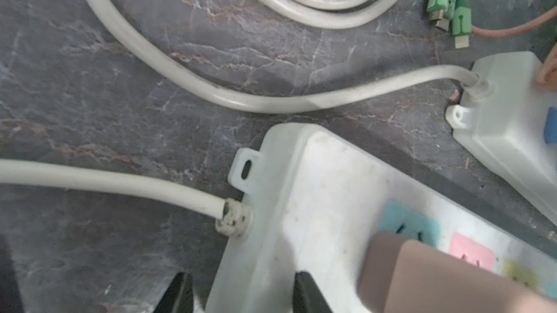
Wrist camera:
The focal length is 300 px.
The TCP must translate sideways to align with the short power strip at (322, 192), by 0.029 m right.
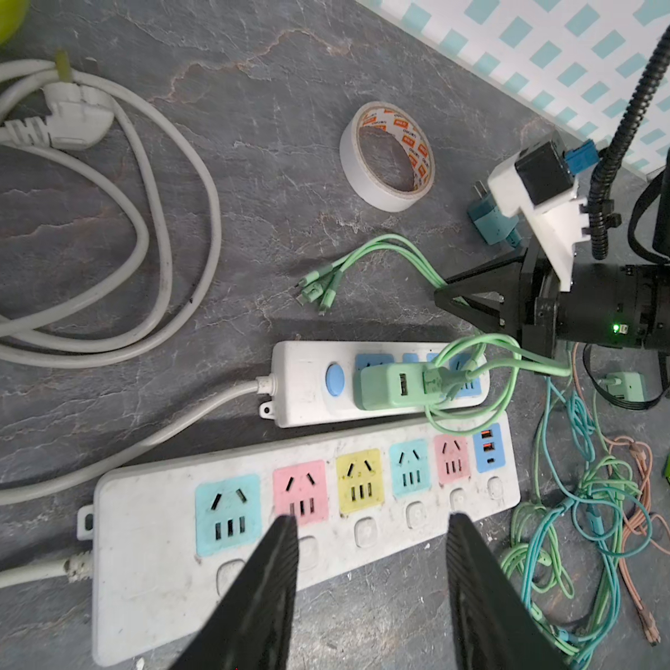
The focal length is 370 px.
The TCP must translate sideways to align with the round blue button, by 0.022 m left.
